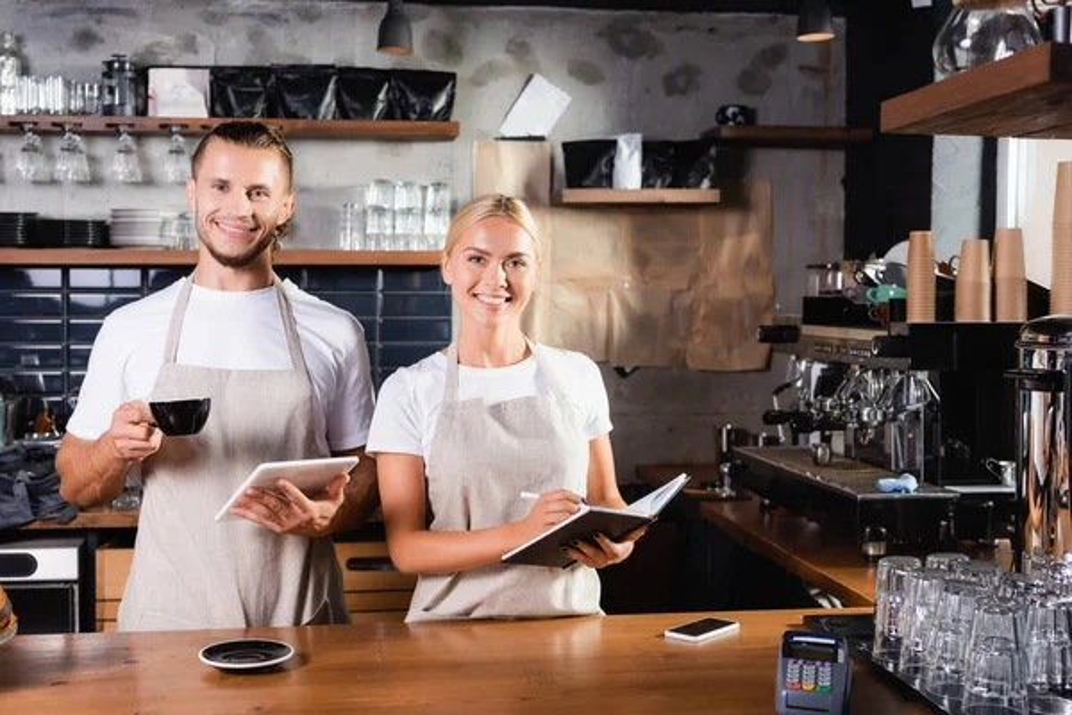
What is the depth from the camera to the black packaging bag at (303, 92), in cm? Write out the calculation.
Edge pixels: (270, 87), (335, 87)
True span across the line of sight ≈ 26.8 cm
Span in pixels = 335 − 270 = 65 px
Focal length ≈ 1270 px
Distance = focal length × true span ÷ span in pixels = 1270 × 26.8 ÷ 65 = 523.6 cm
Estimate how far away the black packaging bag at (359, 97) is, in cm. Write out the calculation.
Edge pixels: (335, 93), (388, 93)
True span across the line of sight ≈ 22.0 cm
Span in pixels = 388 − 335 = 53 px
Distance = focal length × true span ÷ span in pixels = 1270 × 22.0 ÷ 53 = 527.2 cm
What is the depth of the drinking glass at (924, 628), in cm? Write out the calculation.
Edge pixels: (927, 568), (911, 675)
True span across the line of sight ≈ 17.1 cm
Span in pixels = √((927 − 911)² + (675 − 568)²) = 108 px
Distance = focal length × true span ÷ span in pixels = 1270 × 17.1 ÷ 108 = 201.1 cm
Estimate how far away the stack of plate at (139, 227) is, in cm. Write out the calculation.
Edge pixels: (109, 227), (176, 227)
True span across the line of sight ≈ 27.4 cm
Span in pixels = 176 − 109 = 67 px
Distance = focal length × true span ÷ span in pixels = 1270 × 27.4 ÷ 67 = 519.4 cm
